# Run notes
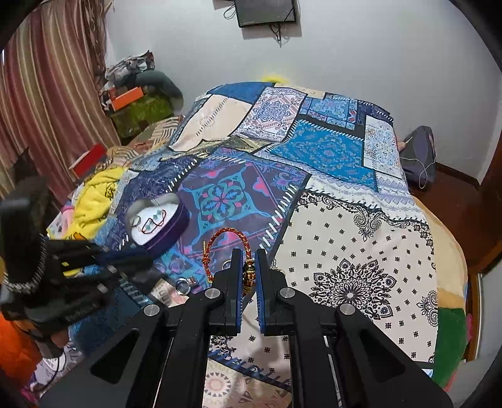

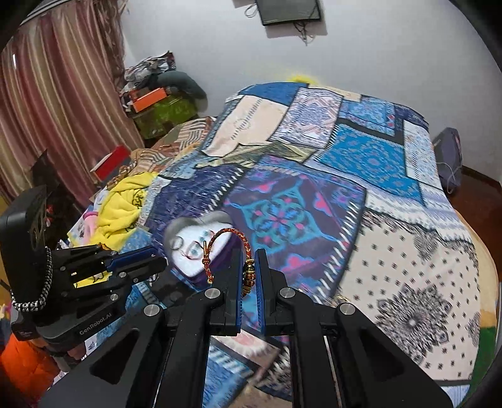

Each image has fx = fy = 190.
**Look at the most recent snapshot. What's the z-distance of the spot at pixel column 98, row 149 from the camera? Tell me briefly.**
I'd estimate 53.0 inches.

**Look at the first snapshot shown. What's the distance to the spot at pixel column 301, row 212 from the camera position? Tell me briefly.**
I'd say 9.9 inches.

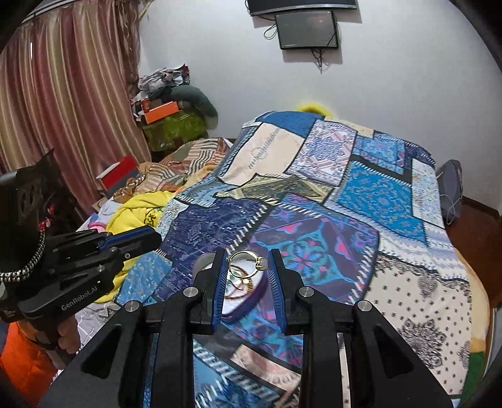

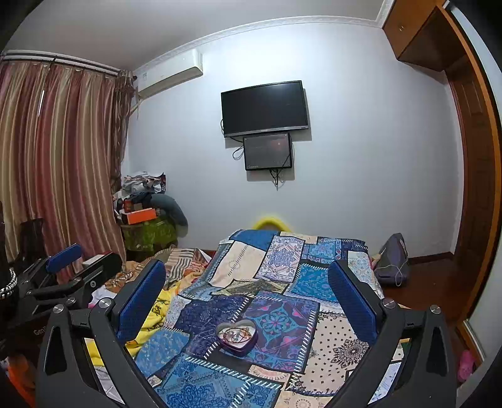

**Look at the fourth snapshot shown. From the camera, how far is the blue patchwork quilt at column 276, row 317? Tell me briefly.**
Estimated at 17.7 inches.

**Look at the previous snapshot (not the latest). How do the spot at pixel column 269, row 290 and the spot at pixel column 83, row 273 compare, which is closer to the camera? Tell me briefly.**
The nearer one is the spot at pixel column 83, row 273.

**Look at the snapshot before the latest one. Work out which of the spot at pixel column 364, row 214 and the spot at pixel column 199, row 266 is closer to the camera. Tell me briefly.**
the spot at pixel column 199, row 266

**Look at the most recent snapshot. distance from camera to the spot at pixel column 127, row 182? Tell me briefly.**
Roughly 66.8 inches.

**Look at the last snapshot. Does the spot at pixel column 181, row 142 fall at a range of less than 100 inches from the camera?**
Yes

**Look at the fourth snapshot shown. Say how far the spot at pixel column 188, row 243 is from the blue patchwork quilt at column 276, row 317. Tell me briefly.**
It's about 68.4 inches.

